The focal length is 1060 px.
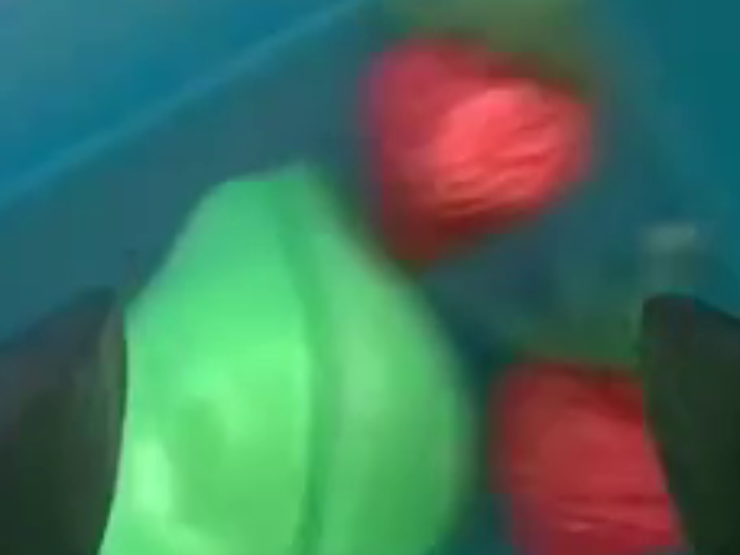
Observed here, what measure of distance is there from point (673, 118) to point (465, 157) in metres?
0.042

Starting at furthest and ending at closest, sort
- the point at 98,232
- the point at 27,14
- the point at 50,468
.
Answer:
the point at 98,232 → the point at 27,14 → the point at 50,468

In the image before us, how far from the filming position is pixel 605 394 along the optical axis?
0.147 meters

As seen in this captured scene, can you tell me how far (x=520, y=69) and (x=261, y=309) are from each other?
51 mm

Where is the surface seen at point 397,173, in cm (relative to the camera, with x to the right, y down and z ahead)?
(0.3, -1.5, 14.9)

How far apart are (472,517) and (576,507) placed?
28mm

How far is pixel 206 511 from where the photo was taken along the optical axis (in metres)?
0.126

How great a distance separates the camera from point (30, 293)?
165 mm

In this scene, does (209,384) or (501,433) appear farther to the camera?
(501,433)

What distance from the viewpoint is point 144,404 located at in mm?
125

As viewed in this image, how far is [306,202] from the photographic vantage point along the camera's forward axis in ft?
0.458

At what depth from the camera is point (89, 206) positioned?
0.546 feet

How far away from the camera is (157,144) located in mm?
168

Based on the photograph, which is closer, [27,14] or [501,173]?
[27,14]

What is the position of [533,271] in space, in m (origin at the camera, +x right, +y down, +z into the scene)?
(0.025, -0.001, 0.169)

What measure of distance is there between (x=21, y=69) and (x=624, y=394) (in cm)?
9.0

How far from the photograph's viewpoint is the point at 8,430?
2.90 inches

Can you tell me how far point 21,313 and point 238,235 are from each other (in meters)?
0.051

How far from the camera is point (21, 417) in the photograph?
0.247 ft

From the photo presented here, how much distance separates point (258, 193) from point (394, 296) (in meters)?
0.023

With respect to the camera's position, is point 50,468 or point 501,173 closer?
point 50,468

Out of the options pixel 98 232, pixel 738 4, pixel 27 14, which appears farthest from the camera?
pixel 98 232

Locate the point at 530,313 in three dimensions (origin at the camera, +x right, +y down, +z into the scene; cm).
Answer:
(2.4, 0.5, 16.7)
